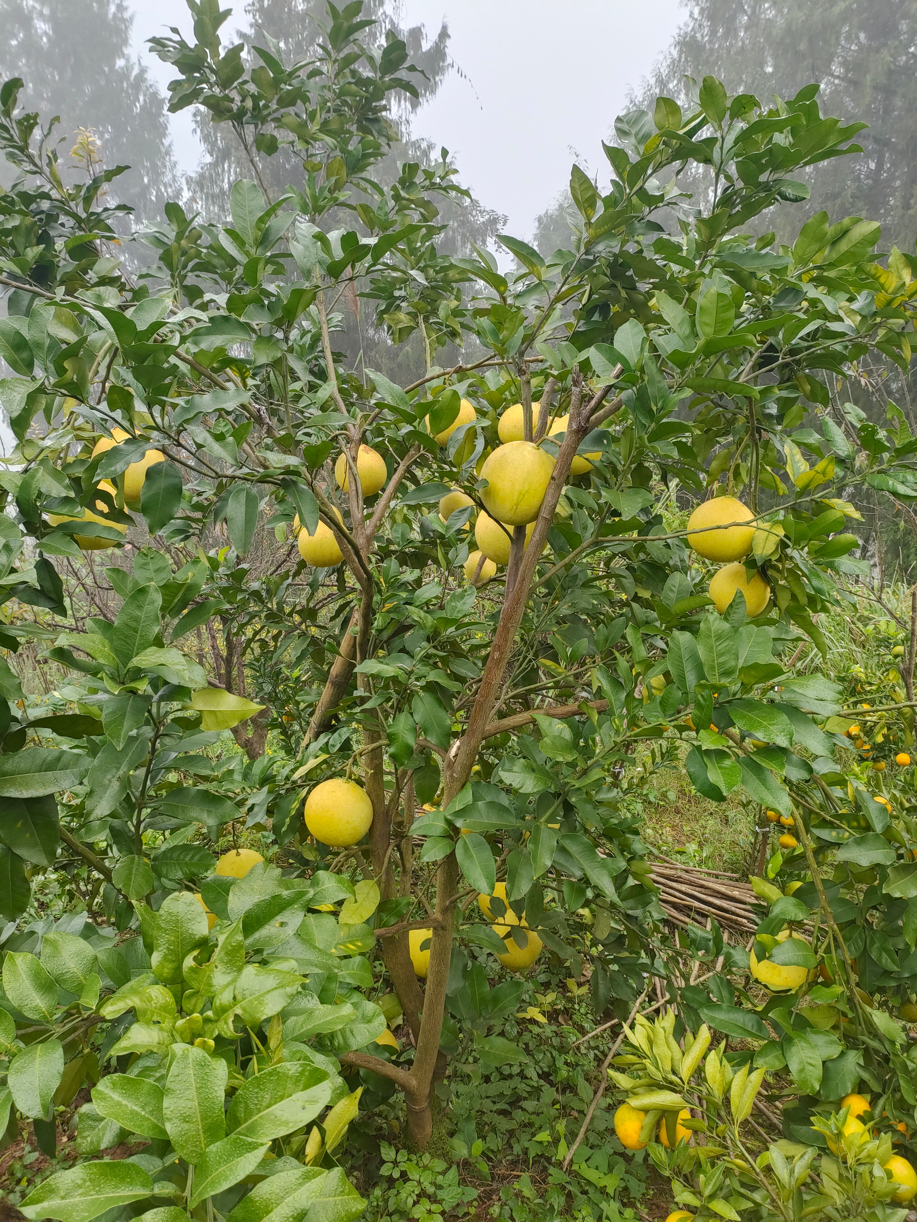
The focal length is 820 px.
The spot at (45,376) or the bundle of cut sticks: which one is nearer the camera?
Going with the spot at (45,376).
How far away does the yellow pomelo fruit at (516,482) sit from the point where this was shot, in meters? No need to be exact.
Close to 1.4m.
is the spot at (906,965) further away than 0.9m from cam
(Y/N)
Y
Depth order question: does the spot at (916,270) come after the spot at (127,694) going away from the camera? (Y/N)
Y
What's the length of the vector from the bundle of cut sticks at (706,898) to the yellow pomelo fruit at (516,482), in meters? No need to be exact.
Roughly 2.1m.
